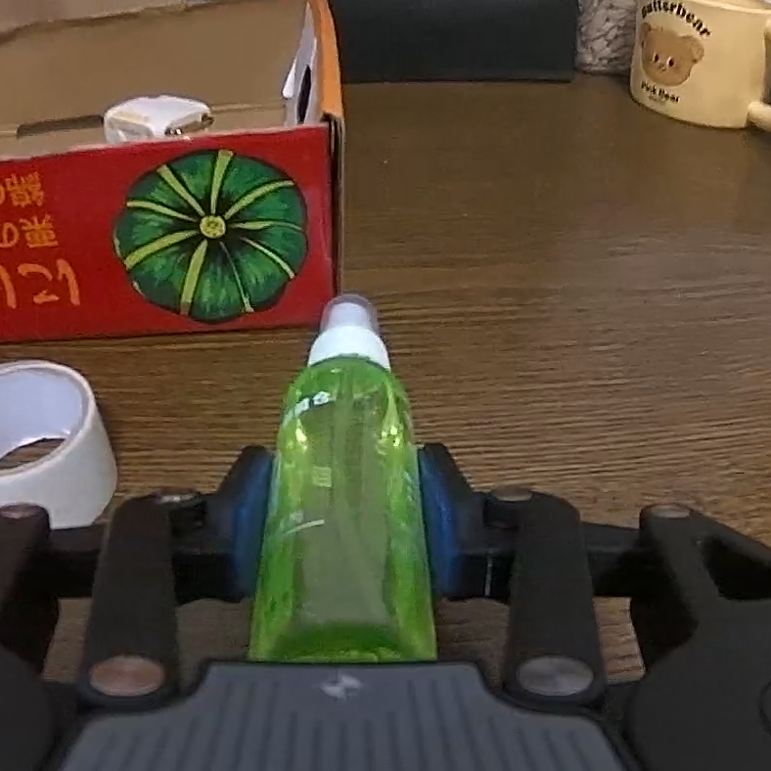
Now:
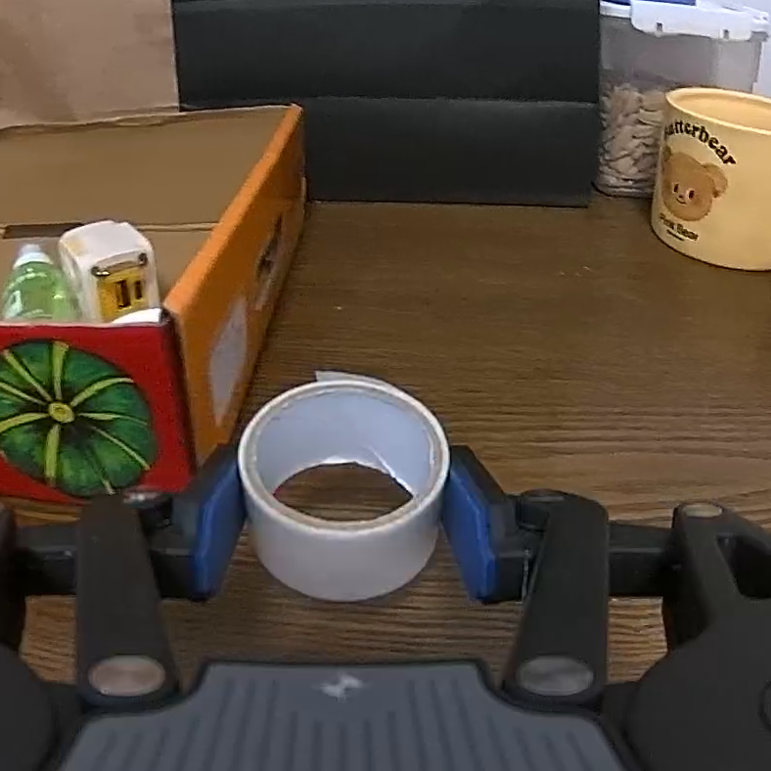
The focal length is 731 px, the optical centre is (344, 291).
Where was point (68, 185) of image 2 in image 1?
[87, 78]
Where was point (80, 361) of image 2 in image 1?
[242, 168]
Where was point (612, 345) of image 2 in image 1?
[630, 180]
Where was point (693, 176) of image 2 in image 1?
[672, 47]
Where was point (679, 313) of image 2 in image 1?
[676, 158]
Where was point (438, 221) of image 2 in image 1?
[443, 95]
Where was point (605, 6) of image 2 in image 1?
out of view
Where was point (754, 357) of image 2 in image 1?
[748, 189]
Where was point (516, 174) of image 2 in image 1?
[506, 53]
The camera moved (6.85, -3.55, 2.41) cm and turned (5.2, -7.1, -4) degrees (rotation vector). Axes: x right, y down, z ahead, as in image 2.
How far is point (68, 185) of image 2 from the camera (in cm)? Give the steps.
In image 1: (87, 78)
Lens distortion: too large to triangulate
Depth ≈ 40.5 cm
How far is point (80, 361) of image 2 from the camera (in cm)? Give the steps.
In image 1: (242, 168)
Lens distortion: too large to triangulate
Depth ≈ 18.4 cm
